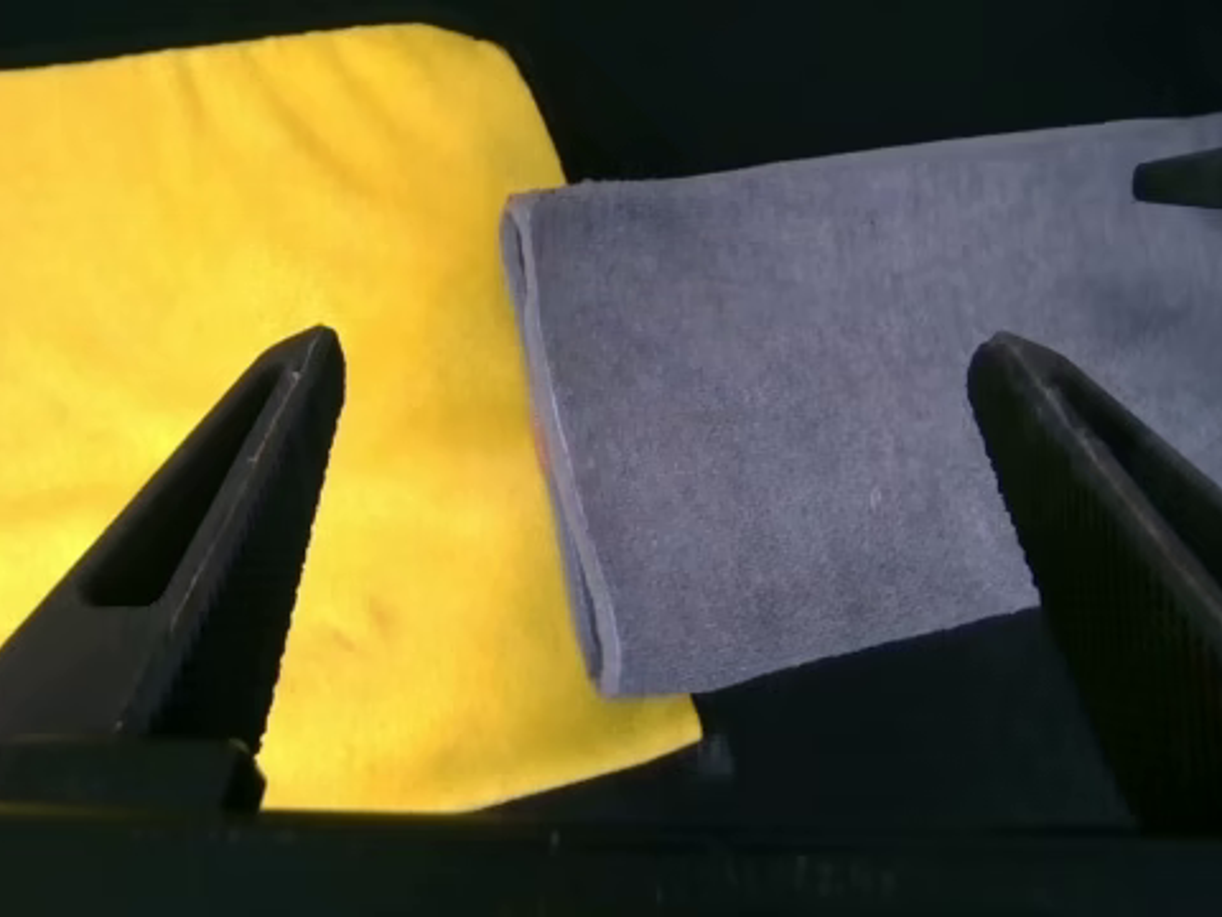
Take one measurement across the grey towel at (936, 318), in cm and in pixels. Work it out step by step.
True size ≈ 18.2 cm
Edges: (903, 148), (994, 613)
Apparent size = √((994 - 903)² + (613 - 148)²) = 474 px
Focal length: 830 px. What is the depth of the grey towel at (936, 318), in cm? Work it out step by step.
Distance = focal length · true size / apparent size = 830 · 18.2 / 474 = 31.9 cm
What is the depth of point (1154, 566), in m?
0.089
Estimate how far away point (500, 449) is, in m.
0.275
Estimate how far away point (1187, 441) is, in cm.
32.3
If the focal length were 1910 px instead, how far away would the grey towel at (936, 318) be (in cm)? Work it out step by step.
Distance = focal length · true size / apparent size = 1910 · 18.2 / 474 = 73.3 cm
